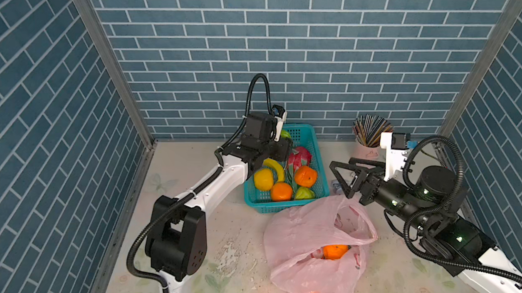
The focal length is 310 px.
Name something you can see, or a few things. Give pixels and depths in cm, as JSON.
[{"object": "orange tangerine fruit", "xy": [281, 191], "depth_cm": 103.6}]
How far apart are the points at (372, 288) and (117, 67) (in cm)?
104.3
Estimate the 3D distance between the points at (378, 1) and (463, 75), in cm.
43.1
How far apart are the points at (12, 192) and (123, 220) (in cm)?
43.9
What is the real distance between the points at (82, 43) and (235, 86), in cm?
45.5
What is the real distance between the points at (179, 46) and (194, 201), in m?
0.63
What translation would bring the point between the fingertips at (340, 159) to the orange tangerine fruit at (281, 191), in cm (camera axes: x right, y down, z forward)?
-12.7, 9.8, 39.6
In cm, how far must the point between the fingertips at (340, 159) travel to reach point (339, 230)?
19.3
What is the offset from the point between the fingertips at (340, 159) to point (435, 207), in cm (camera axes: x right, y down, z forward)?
12.3, 8.0, -15.0
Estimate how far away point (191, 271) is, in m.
0.55
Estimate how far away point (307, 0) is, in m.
0.86
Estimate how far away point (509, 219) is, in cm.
90.4
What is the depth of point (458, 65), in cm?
101.9
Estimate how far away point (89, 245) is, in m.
0.90
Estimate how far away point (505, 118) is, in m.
0.92
